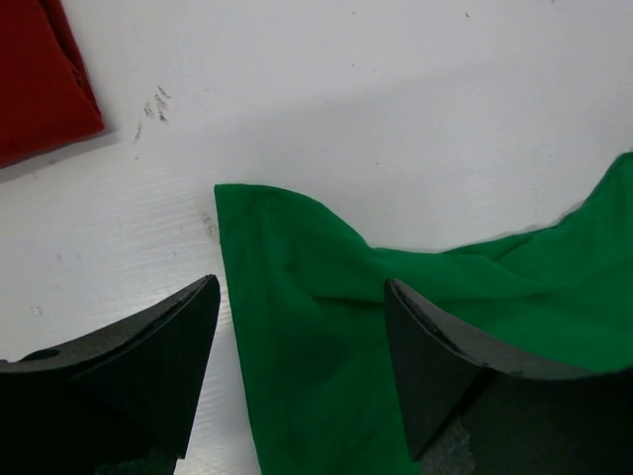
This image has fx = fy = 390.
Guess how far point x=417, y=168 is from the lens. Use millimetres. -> 267
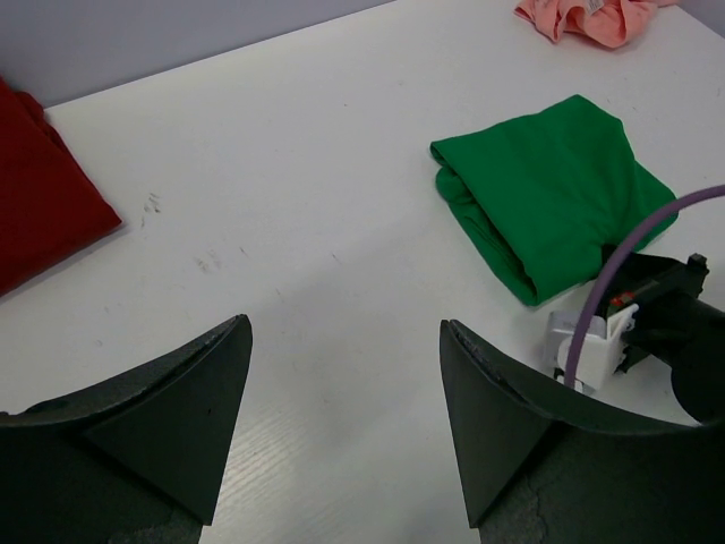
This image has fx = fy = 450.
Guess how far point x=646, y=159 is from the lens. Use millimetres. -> 536
